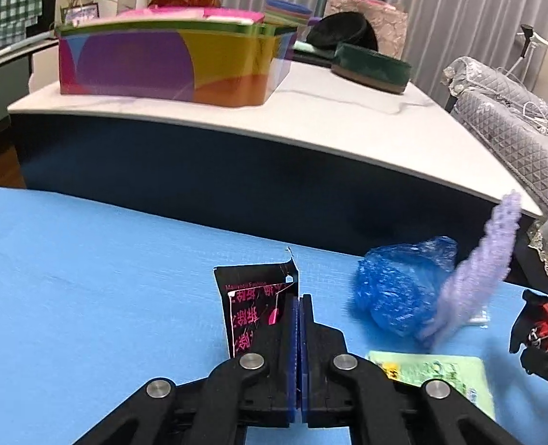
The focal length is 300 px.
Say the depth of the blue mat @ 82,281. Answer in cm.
20.0
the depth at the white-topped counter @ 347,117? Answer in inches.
10.9
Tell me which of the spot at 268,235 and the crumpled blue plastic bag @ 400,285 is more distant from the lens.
spot at 268,235
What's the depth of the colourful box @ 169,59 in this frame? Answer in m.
0.215
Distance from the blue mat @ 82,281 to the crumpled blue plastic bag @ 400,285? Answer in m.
0.247
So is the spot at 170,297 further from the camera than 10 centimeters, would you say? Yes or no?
Yes
